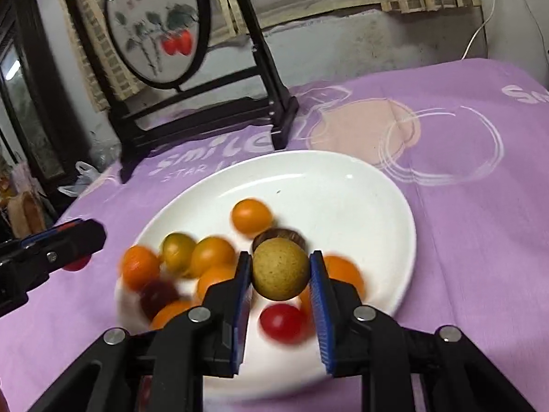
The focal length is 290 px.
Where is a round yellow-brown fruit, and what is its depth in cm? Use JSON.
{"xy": [279, 273], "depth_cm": 10.7}
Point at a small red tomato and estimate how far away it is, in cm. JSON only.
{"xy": [282, 322], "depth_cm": 15.5}
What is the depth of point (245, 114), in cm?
46.2
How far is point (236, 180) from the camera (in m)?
0.322
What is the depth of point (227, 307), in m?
0.082
